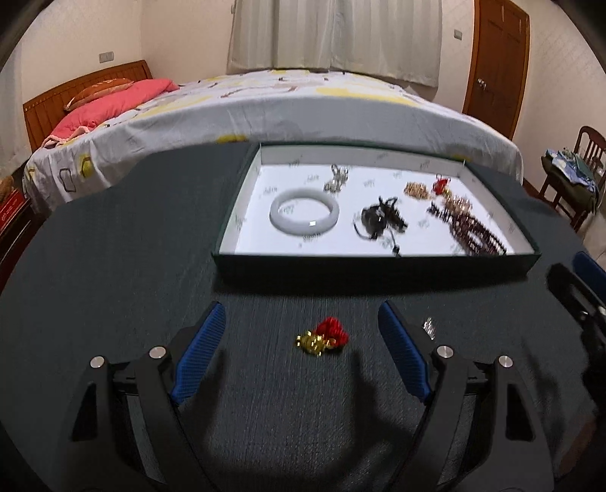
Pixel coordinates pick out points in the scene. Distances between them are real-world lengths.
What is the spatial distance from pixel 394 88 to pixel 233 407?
133.6 cm

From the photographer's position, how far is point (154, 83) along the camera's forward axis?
0.972m

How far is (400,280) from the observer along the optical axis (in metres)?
0.169

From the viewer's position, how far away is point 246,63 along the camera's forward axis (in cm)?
135.0

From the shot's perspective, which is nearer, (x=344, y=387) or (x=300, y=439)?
(x=300, y=439)

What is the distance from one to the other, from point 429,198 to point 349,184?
108 mm

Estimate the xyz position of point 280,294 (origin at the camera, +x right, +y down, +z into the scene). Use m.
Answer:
(-0.017, 0.037, 0.170)

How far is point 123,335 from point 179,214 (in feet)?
0.496

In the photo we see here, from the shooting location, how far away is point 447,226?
0.227 meters

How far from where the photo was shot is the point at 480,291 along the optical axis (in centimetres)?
16.6

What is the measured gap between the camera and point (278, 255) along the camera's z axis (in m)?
0.150

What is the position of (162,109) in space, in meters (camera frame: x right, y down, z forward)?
(-0.405, -0.391, 0.502)

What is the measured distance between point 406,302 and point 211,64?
2119 mm

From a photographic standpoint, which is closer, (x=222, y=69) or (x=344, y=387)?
(x=344, y=387)

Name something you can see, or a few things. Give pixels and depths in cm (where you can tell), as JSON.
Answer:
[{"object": "dark table cloth", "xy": [114, 265], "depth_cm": 18.4}, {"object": "small red-and-gold charm", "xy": [322, 338], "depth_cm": 13.8}, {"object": "smooth pale bangle", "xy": [303, 215]}]

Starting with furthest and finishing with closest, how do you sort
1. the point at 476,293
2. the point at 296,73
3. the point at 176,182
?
the point at 296,73, the point at 176,182, the point at 476,293

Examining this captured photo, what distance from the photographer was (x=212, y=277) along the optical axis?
0.180 meters

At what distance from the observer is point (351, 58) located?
51.32 inches
